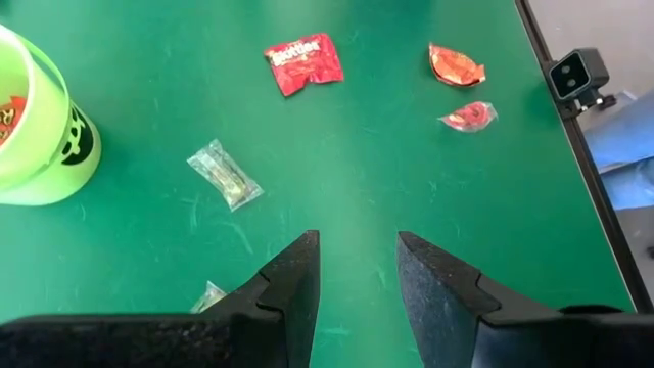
1. To shrink the gap between the red candy packet at pixel (471, 118) and the red candy wrapper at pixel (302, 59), which way in the picture should the red candy packet at pixel (471, 118) be slid, right or left?
Options: right | left
left
2. If the camera pans right, will the red candy packet at pixel (471, 118) drift toward the middle of the frame?
Options: yes | no
yes
3. Rotate this image 180 degrees: would the red candy wrapper then appear higher than the red candy packet at pixel (471, 118)?
Options: yes | no
no
